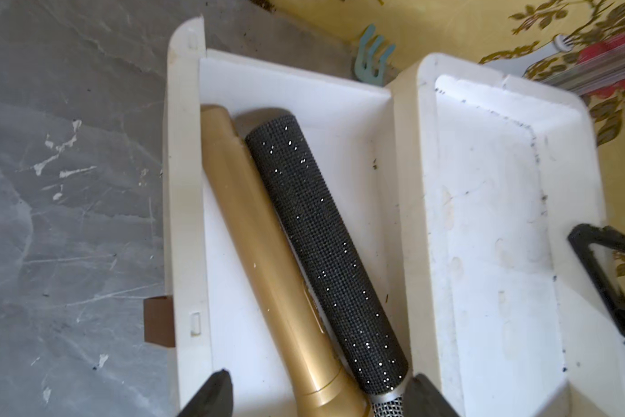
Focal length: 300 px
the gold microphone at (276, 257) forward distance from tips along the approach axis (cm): 9.1
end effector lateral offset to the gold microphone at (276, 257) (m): 0.022 left
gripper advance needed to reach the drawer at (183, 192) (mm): 60
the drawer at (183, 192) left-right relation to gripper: left
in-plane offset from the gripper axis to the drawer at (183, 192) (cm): 5.6 left; 3.9 up
